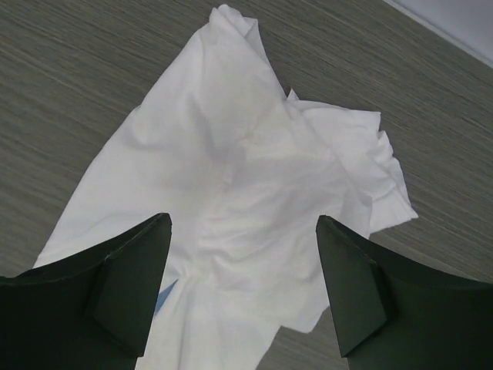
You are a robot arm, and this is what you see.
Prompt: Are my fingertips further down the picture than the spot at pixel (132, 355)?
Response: No.

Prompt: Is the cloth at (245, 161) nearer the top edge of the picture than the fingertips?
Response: Yes.

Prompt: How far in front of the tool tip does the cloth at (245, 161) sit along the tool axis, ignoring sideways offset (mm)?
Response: 107 mm or so.

